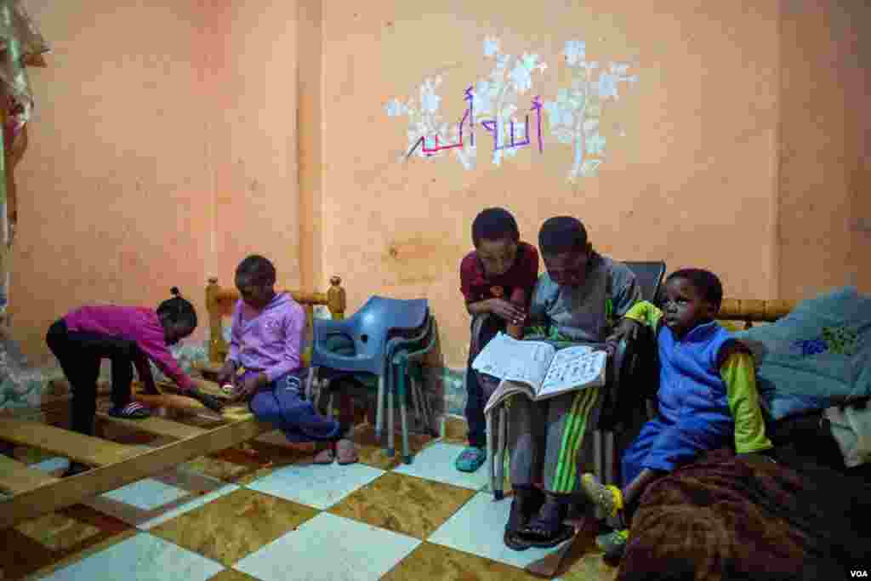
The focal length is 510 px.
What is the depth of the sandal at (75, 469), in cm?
207.3
